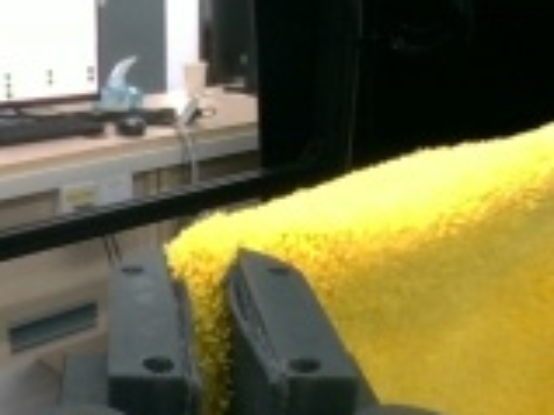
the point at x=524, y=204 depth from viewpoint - 0.163 m.
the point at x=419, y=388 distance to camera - 0.159 m.
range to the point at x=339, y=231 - 0.125 m.
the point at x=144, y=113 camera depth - 1.775 m.
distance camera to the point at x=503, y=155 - 0.163 m.
